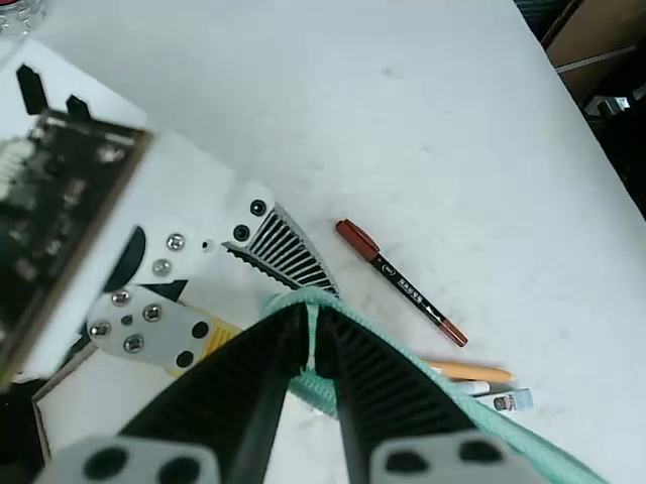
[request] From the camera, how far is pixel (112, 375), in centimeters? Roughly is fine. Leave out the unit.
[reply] 29
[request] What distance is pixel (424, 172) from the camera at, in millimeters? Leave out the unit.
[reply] 407
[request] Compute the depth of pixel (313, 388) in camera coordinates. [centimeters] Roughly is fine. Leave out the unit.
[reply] 13
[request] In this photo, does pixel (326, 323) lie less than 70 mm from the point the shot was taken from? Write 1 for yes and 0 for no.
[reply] 0
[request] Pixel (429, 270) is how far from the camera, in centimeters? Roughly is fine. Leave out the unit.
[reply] 38
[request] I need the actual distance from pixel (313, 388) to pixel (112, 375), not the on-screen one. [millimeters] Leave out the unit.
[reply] 214
